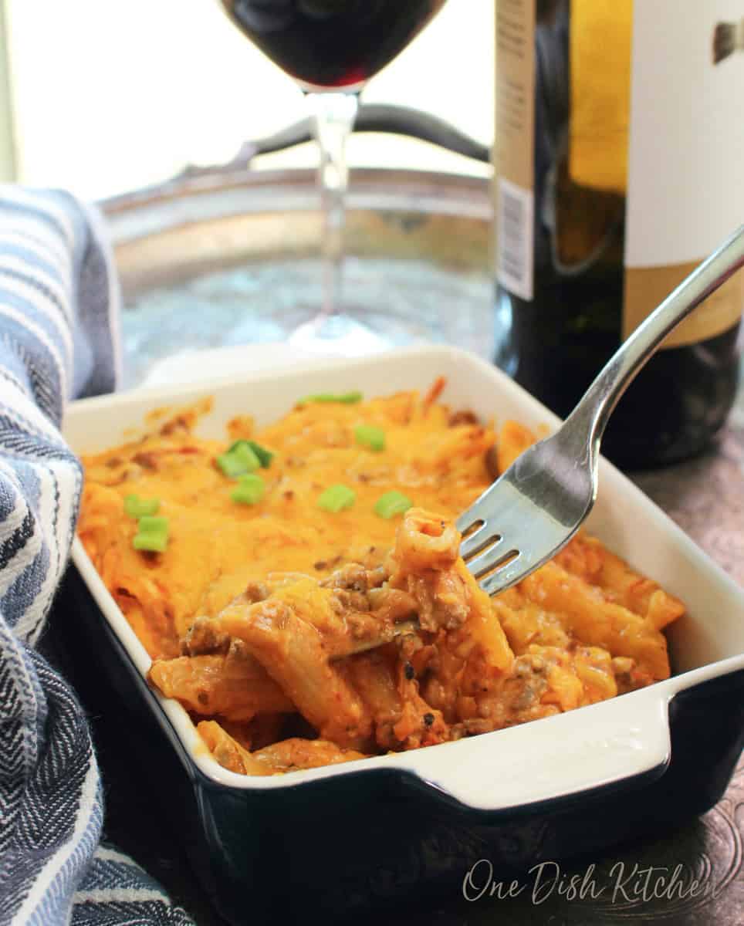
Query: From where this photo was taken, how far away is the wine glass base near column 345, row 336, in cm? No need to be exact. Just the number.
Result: 72
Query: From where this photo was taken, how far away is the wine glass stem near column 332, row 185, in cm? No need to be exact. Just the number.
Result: 69
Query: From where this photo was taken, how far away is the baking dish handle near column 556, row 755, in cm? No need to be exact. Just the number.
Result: 44
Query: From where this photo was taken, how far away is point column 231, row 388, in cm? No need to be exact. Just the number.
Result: 61
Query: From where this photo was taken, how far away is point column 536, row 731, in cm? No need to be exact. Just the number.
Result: 45
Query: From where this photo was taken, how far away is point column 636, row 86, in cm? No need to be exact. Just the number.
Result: 58
